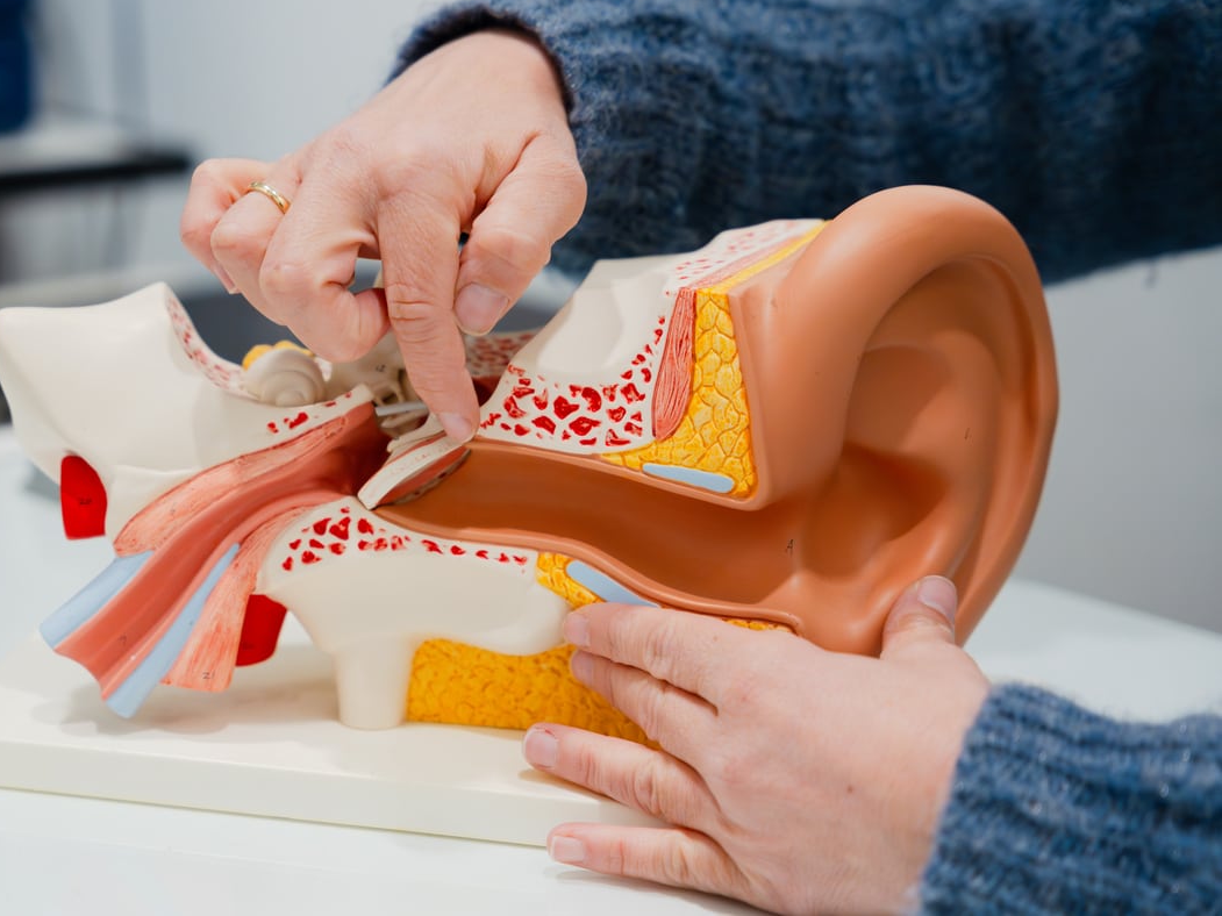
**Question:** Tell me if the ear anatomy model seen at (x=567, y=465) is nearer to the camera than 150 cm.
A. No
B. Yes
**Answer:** B

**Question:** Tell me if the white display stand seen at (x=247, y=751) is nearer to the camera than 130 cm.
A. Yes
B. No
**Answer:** A

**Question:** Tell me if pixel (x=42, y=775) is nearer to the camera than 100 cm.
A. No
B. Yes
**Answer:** B

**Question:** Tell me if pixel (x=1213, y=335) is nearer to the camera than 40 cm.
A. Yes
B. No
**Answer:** B

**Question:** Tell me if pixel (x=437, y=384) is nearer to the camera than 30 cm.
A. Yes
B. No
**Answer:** B

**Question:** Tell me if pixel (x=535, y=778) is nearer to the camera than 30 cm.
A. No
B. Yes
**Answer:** A

